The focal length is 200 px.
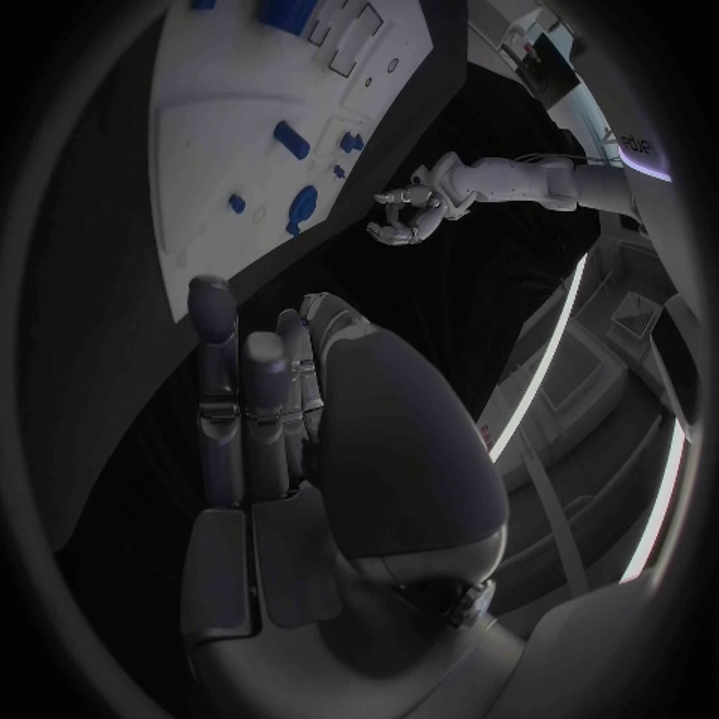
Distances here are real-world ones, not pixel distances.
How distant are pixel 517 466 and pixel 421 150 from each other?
2.733 meters

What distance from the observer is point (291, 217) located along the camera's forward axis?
0.298m

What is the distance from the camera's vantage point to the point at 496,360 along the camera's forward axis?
1.019 metres

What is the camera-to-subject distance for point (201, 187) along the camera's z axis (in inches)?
4.47

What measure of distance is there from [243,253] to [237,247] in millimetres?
25

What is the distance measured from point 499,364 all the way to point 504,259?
49.6cm

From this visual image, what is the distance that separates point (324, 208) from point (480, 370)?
1049mm

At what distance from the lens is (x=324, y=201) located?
14.74 inches

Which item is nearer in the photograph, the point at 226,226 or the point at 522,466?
the point at 226,226

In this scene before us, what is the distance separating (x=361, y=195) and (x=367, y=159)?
0.171 metres

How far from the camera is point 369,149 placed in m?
0.347

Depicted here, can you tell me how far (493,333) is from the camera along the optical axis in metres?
0.963

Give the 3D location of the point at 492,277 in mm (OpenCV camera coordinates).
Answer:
(715, -339, 865)

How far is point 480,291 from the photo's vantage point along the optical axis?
878 mm

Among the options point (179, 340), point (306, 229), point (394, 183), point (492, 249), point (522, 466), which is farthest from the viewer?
point (522, 466)

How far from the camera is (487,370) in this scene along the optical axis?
3.374 feet

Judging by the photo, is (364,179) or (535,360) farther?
(535,360)

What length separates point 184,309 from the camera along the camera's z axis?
202 millimetres

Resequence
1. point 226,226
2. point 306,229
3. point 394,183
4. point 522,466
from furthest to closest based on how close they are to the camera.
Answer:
point 522,466
point 394,183
point 306,229
point 226,226

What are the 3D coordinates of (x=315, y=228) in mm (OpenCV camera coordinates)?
(-95, -259, 451)

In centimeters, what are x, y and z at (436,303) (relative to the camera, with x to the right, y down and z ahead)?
(38.7, -21.1, 88.1)

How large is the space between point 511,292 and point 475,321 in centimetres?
29.7

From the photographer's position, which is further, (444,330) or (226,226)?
(444,330)
